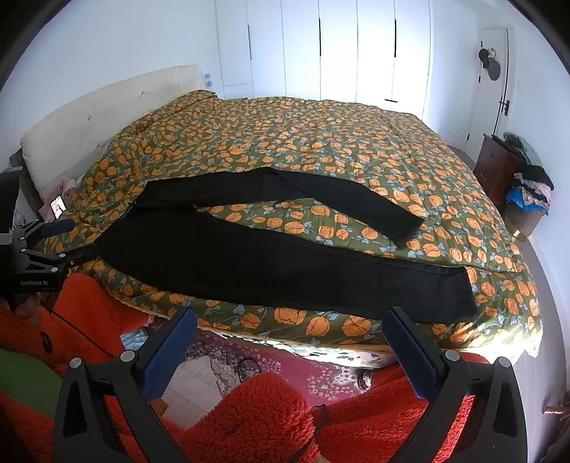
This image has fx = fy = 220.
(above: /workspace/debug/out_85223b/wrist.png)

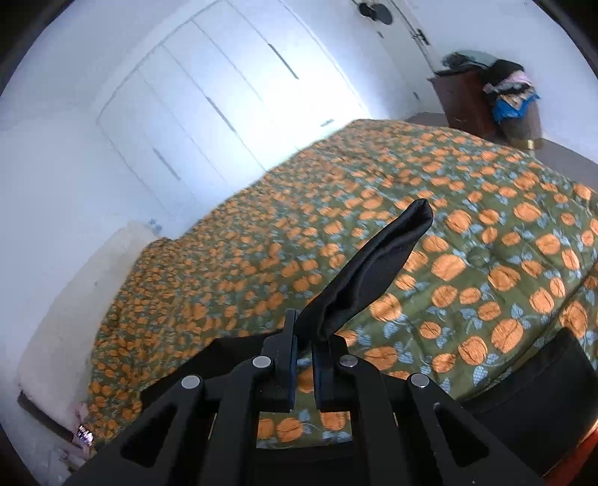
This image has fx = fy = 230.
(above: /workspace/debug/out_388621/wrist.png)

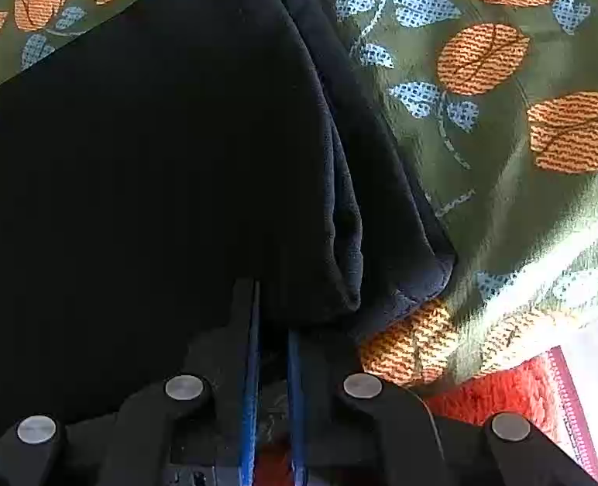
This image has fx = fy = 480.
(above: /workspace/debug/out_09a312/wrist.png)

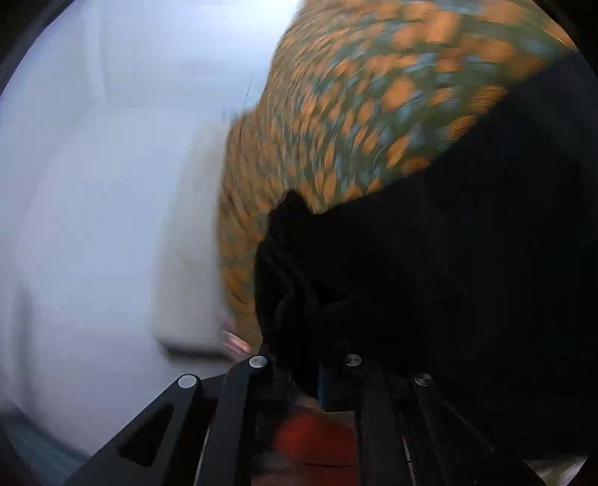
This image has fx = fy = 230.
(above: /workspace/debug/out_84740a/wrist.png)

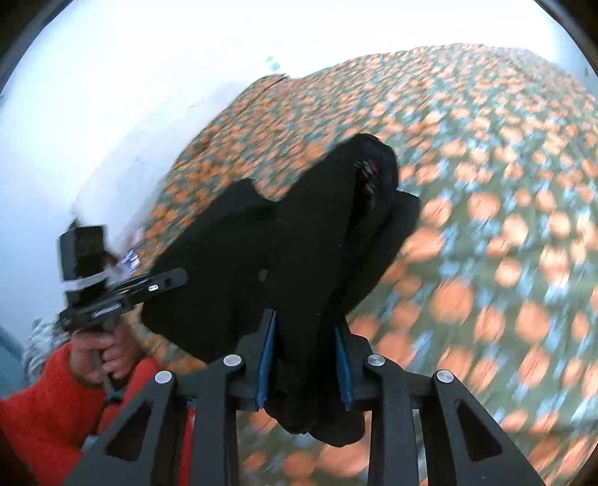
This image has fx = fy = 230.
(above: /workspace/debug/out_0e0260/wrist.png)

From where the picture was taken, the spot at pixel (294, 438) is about 20 centimetres away.
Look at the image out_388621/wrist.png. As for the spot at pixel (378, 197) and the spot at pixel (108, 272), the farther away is the spot at pixel (108, 272).
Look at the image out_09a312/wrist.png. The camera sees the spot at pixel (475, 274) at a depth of 12 centimetres.
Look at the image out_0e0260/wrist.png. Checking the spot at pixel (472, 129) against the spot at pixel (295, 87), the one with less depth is the spot at pixel (472, 129).
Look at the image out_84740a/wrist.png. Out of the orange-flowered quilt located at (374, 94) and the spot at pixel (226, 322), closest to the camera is the orange-flowered quilt located at (374, 94).
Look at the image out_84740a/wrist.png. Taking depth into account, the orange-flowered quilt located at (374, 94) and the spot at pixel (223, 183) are 105 centimetres apart.
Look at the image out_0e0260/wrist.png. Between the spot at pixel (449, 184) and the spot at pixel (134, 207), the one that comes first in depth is the spot at pixel (449, 184).
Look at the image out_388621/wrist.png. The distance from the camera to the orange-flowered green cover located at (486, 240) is 27 centimetres.
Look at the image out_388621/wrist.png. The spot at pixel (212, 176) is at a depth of 210 centimetres.
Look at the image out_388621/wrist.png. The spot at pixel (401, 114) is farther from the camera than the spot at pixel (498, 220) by 183 centimetres.
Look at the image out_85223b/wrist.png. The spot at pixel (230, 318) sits 33 centimetres from the camera.
